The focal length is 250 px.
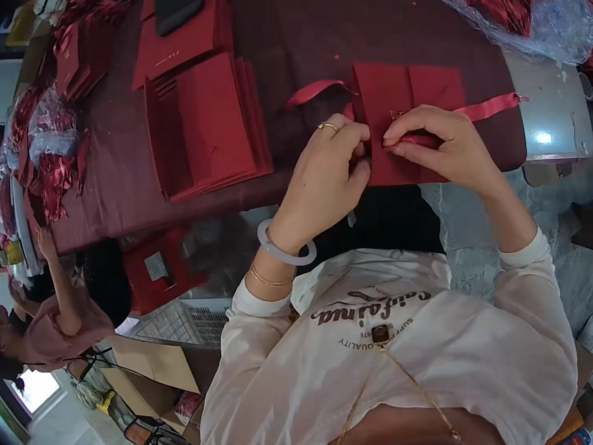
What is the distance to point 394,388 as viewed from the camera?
0.16 meters

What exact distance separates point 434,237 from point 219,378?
0.54 m

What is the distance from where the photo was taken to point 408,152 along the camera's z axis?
21.9 cm

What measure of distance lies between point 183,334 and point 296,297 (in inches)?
51.86

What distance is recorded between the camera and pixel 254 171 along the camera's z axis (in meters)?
0.24

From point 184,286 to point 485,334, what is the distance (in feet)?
4.93

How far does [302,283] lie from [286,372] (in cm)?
28.6

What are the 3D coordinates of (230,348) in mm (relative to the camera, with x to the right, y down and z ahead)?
(-84, 153, 265)

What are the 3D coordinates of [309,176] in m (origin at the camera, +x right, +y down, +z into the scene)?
(0.011, -0.039, 0.207)

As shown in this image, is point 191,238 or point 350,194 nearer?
point 350,194

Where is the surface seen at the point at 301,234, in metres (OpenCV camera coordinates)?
(0.004, 0.011, 0.223)

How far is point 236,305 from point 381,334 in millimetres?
198

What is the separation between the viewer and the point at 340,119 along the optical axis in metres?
0.22

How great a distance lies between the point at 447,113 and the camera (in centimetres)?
17.5

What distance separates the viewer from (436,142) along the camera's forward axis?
20.3 centimetres

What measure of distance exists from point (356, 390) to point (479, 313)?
14.7 cm

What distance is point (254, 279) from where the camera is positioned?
0.29m

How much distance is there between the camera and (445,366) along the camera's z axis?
158 mm

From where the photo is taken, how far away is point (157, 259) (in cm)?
133.2
